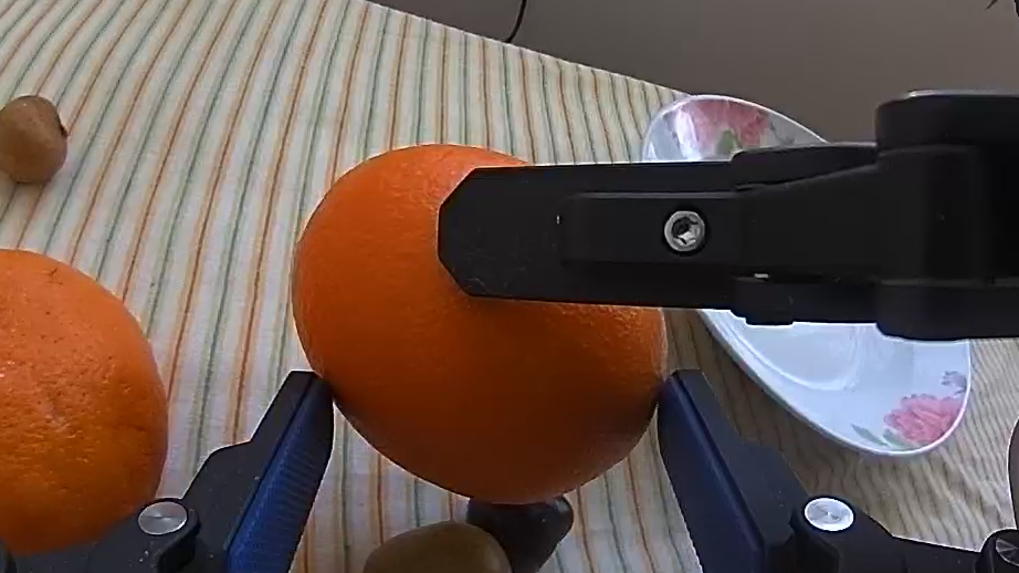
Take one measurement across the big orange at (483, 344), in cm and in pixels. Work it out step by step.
Physical span ≈ 6.8 cm
Edge pixels: (335, 184), (602, 472)
Apparent span = √((602 − 335)² + (472 − 184)²) = 393 px
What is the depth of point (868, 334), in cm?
26.4
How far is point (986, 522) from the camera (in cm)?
21.8
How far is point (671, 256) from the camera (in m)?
0.075
